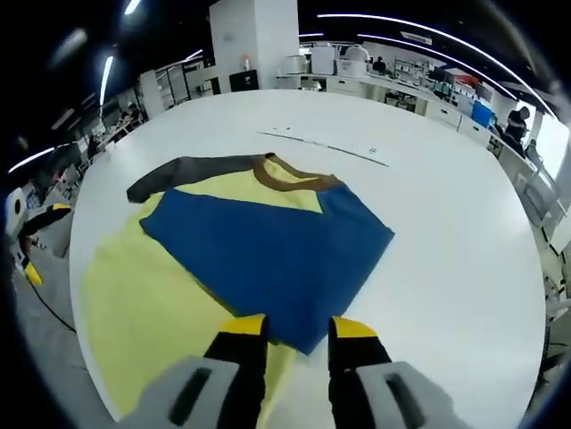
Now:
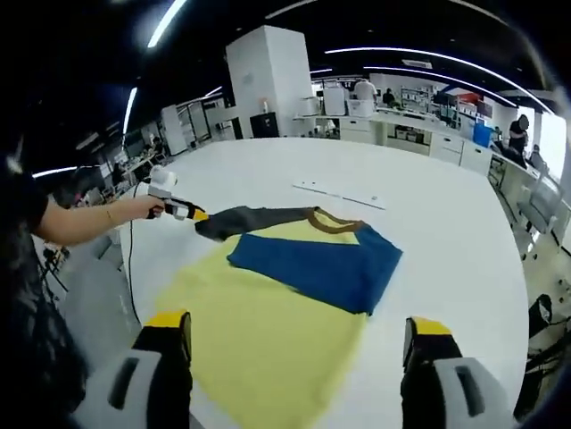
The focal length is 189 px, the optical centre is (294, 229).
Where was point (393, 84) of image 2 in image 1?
[388, 54]
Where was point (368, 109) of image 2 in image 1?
[359, 70]
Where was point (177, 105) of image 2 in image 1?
[157, 70]
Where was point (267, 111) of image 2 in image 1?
[248, 68]
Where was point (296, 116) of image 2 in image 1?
[279, 74]
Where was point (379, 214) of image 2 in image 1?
[380, 171]
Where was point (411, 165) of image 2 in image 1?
[412, 123]
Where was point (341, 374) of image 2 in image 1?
out of view
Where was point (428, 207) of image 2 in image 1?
[442, 172]
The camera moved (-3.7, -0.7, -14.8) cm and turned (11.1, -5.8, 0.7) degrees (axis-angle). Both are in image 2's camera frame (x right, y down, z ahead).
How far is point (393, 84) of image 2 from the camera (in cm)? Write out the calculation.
In image 1: (388, 54)
Lens distortion: too large to triangulate
Estimated depth ≈ 422.7 cm
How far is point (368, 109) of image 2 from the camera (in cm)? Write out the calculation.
In image 1: (359, 70)
Lens distortion: too large to triangulate
Estimated depth ≈ 188.4 cm
